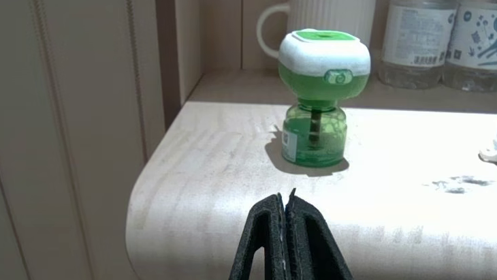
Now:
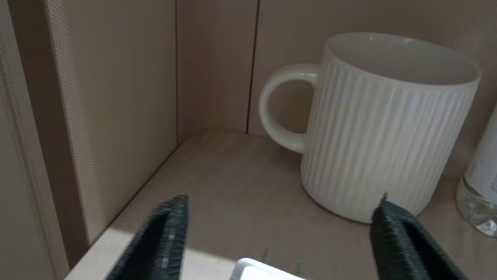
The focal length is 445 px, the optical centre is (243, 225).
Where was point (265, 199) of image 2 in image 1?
[268, 87]
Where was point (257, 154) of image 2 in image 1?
[253, 74]
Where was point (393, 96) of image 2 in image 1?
[333, 4]
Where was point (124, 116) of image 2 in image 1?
[184, 37]
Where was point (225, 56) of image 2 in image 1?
[222, 18]
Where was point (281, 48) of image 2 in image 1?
[256, 7]
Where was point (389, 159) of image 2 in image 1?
hidden
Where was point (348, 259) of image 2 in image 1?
hidden
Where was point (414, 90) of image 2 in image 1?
out of view
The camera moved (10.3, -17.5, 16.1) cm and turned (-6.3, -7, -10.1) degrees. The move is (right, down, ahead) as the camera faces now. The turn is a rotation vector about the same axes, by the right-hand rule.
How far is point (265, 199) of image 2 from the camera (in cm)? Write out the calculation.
Same point in image 1: (268, 87)
Lens distortion: small
With the camera's turn undone = (268, 87) rotated by (6.3, 7, 10.1) degrees = (355, 40)
Shift in y = 40 - 199 = -159 px
Pixels from centre = 40 - 225 = -185 px
Depth = (focal length * move down - pixels from centre * move ahead) / shift = (445 * (-17.5) - (-185) * 16.1) / (-159) = (-7787.5 - (-2978.5)) / (-159) = -4809 / (-159) = 30.2 cm
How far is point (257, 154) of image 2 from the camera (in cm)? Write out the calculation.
Same point in image 1: (253, 74)
Lens distortion: small
With the camera's turn undone = (253, 74) rotated by (6.3, 7, 10.1) degrees = (342, 24)
Shift in y = 24 - 154 = -130 px
Pixels from centre = 24 - 225 = -201 px
Depth = (focal length * move down - pixels from centre * move ahead) / shift = (445 * (-17.5) - (-201) * 16.1) / (-130) = (-7787.5 - (-3236.1)) / (-130) = -4551.4 / (-130) = 35.0 cm
